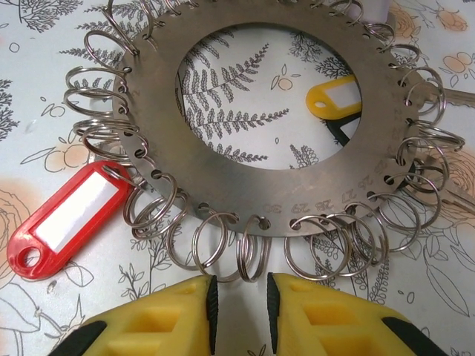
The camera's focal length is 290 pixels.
After the wrist spins the camera 180 degrees about its viewing axis, where does the red-tagged key located at (58,229) appear, left or right?

Right.

Seen from the camera, is the motion right or left when the hand shifts sideways from where the red-tagged key located at (58,229) is to where the yellow tag located at (335,99) is?

Right.

Of the right or left border of the picture, which does the yellow tag located at (335,99) sit away from?

Left.

